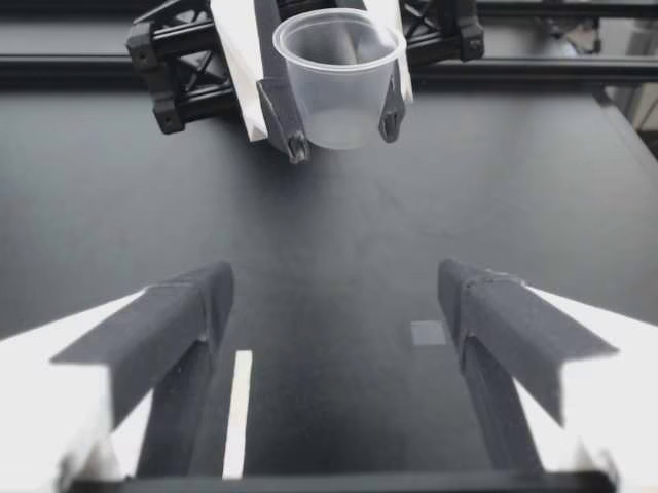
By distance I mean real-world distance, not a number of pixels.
Euclidean distance point 435,248 to point 341,348: 107 mm
Euclidean distance point 129,223 to point 379,333: 197 mm
Euclidean distance point 372,469 to point 180,182: 274 mm
